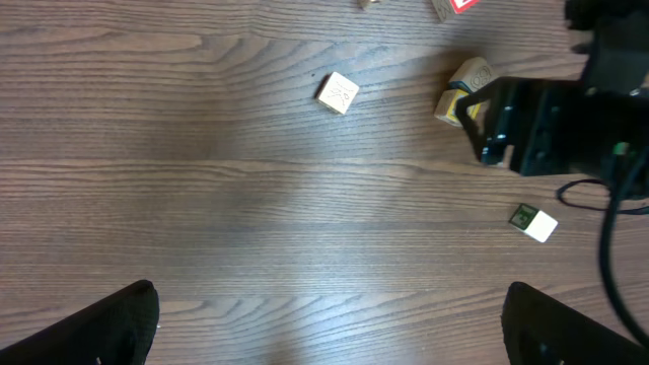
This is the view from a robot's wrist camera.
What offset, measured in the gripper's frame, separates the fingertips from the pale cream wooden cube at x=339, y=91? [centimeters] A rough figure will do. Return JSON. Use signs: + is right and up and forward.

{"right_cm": 1, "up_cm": 1, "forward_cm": 25}

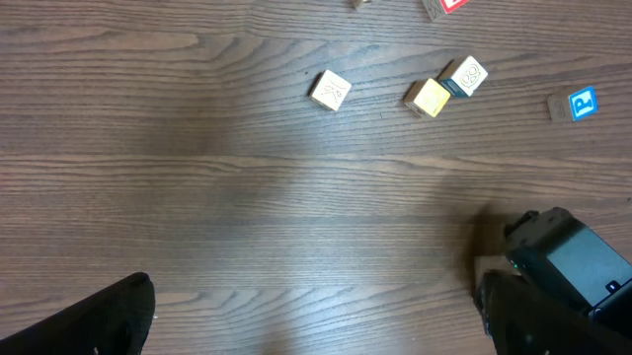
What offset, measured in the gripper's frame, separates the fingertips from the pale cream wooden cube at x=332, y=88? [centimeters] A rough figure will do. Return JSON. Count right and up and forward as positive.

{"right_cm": 2, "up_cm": 1, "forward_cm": 25}

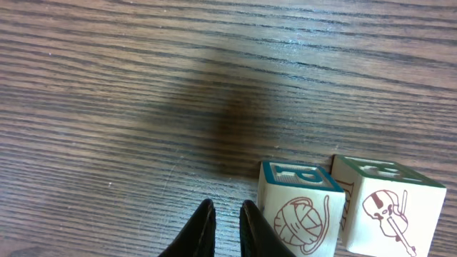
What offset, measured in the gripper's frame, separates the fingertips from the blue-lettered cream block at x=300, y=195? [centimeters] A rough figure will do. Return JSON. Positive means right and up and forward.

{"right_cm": 3, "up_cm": 1, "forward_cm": -1}

